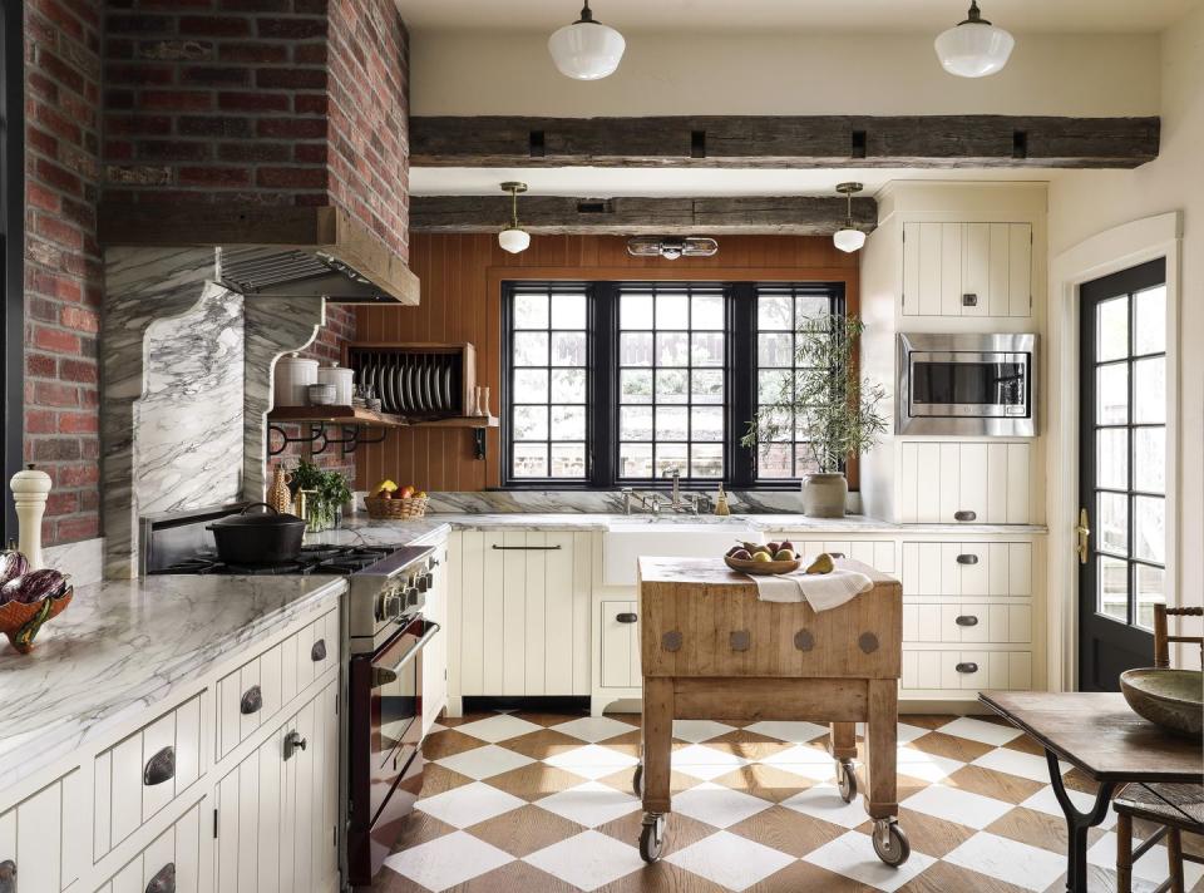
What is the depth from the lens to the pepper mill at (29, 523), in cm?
195.7
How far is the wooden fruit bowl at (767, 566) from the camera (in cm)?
300.6
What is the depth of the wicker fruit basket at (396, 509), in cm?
472.9
